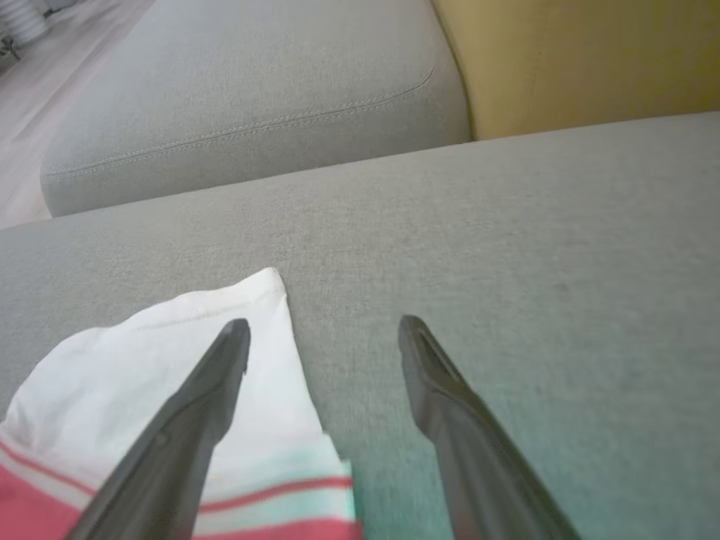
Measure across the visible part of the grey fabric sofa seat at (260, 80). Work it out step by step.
Real size: about 49.9 cm
Endpoints: (69, 115), (447, 46)
Apparent size = sqrt((447 - 69)^2 + (115 - 46)^2) = 384 px
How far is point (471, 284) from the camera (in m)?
0.17
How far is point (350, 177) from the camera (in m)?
0.25
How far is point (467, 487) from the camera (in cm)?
6.6
